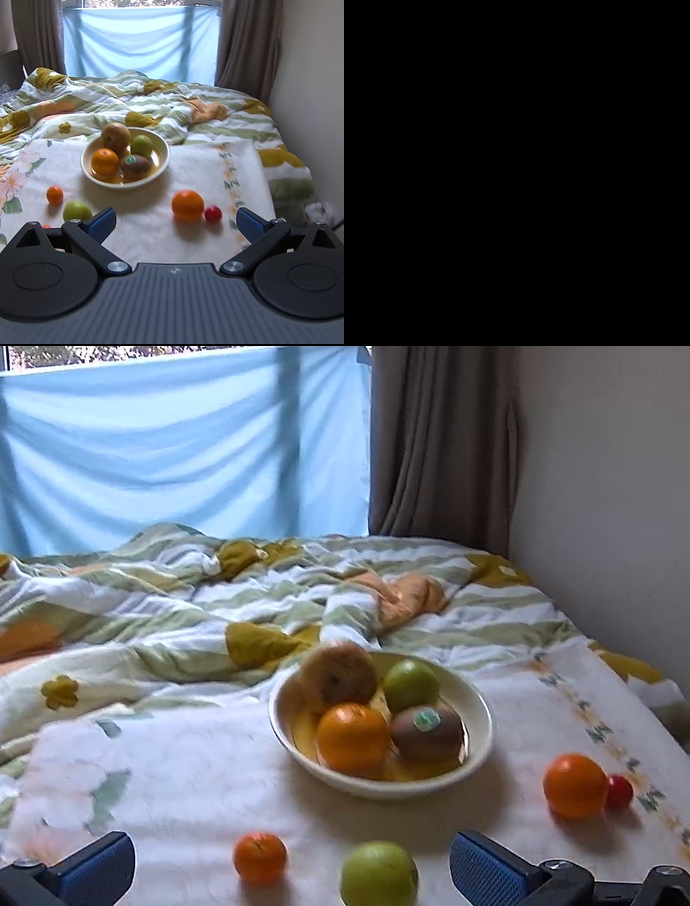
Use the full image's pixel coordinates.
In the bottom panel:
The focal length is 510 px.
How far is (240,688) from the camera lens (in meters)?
0.81

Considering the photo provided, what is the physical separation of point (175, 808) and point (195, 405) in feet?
4.51

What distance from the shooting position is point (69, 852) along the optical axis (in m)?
0.30

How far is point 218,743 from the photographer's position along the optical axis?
426 millimetres

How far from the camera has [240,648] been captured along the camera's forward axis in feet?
2.77

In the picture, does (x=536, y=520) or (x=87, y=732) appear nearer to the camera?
(x=87, y=732)

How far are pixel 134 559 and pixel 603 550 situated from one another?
1170 mm

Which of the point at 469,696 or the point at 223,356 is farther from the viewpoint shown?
the point at 223,356

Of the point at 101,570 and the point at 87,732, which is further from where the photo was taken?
the point at 101,570

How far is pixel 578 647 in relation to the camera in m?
0.60

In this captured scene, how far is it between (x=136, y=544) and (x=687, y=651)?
1349mm

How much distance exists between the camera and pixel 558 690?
1.756 ft

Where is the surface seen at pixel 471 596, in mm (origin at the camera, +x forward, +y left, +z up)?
(1133, -286, 73)

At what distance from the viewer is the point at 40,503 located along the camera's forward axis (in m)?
1.38

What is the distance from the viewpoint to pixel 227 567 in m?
1.21

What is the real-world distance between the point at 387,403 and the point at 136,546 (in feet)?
2.70

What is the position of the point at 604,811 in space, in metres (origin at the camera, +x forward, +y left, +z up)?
(0.378, -0.230, -0.148)
